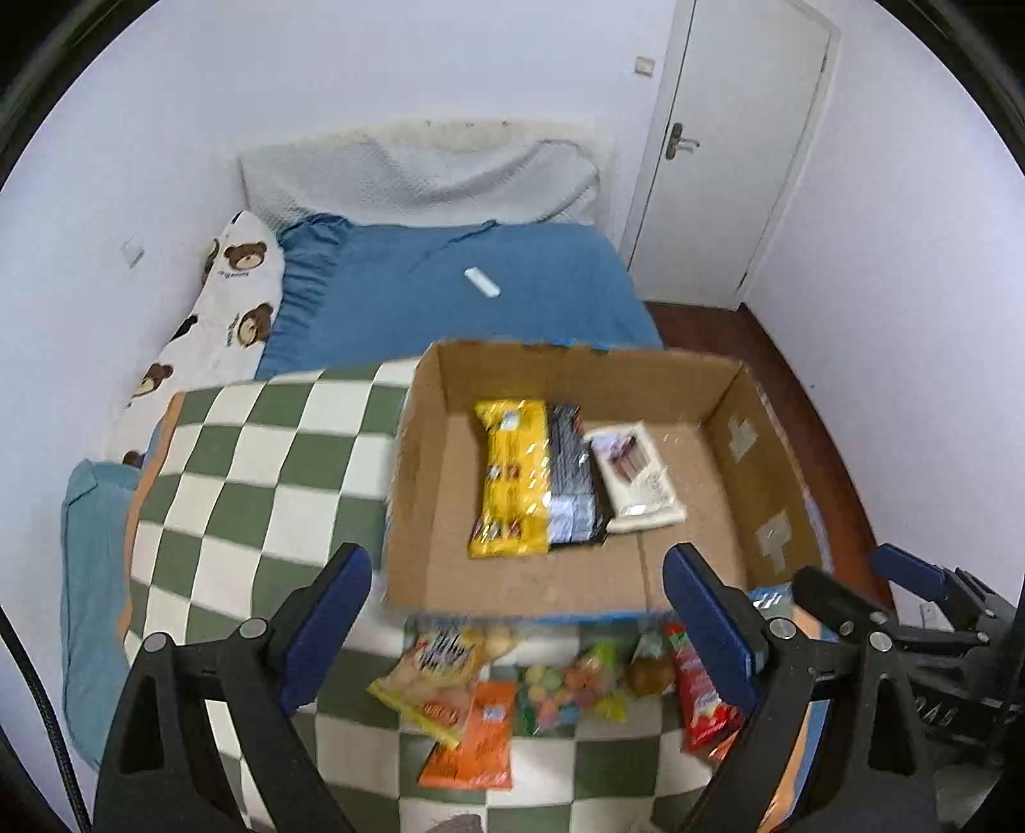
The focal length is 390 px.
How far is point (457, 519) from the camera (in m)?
0.36
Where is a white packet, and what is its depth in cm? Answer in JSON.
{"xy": [642, 496], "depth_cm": 35.7}
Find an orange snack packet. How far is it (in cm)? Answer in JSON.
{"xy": [478, 764], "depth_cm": 24.0}
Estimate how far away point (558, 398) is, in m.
0.41
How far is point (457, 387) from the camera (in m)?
0.40
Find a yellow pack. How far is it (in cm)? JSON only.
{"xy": [514, 513], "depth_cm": 33.8}
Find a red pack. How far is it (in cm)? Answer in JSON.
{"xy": [706, 716], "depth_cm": 24.6}
